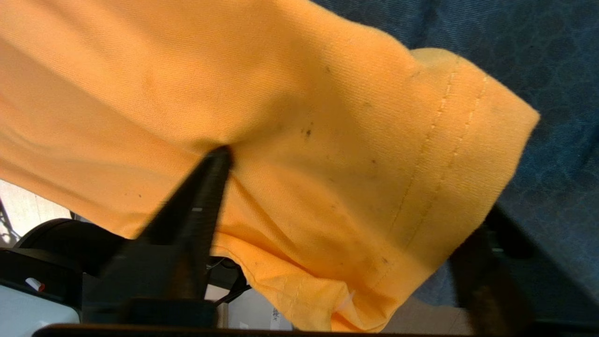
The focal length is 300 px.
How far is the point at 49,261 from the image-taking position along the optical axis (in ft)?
1.100

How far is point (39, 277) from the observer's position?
1.037 ft

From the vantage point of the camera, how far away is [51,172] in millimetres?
178

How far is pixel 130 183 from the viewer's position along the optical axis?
16.4cm

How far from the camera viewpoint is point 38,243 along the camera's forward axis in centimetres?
39.5

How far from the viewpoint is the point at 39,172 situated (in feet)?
0.585
